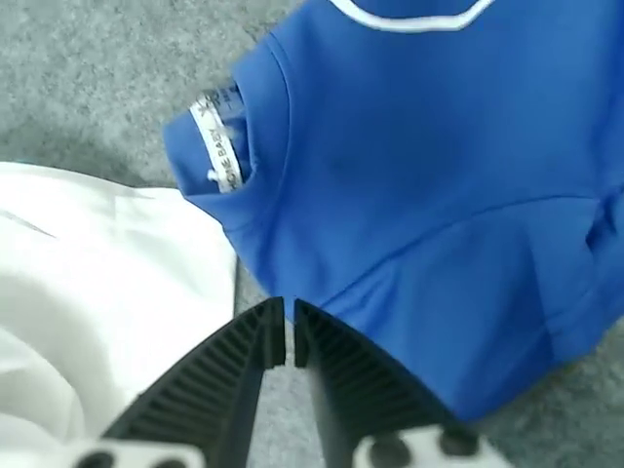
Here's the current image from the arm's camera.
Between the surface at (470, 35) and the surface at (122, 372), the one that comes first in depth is the surface at (470, 35).
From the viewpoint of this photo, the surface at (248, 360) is 10.3 cm away.
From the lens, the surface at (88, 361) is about 22.0 cm away.
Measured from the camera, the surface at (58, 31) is 23.7 cm away.
